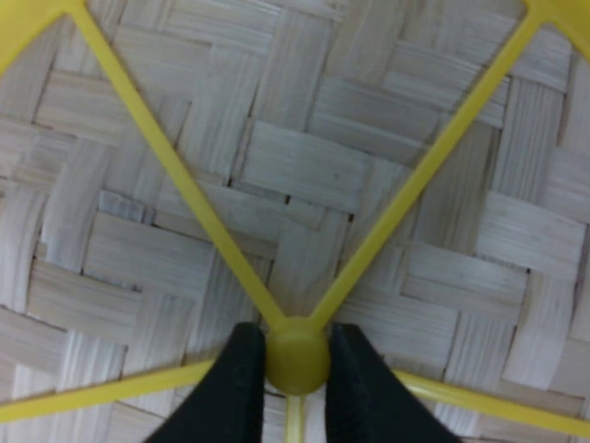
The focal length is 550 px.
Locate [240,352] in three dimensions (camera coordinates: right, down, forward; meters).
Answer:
(-0.010, 0.024, 0.099)

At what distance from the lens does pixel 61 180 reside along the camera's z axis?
13.3 cm

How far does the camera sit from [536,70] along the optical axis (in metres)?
0.14

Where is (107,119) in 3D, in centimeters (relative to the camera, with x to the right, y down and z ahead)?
(-4.6, -2.5, 13.4)

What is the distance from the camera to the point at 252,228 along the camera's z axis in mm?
133

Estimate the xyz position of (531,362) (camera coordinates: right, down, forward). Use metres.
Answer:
(0.058, 0.034, 0.137)

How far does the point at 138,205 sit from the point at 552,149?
0.10 m

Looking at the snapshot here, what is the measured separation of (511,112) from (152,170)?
0.09 meters

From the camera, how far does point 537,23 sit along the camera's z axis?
144 mm

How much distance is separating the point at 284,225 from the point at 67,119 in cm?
5.8

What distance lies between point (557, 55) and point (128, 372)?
0.13m

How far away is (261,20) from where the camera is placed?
0.445ft

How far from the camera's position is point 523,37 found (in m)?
0.14

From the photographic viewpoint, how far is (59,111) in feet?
0.44

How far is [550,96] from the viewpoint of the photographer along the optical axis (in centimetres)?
14.3

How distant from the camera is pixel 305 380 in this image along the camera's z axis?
11.6 cm

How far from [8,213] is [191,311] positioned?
0.05 meters

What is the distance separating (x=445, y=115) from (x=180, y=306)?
3.11 inches
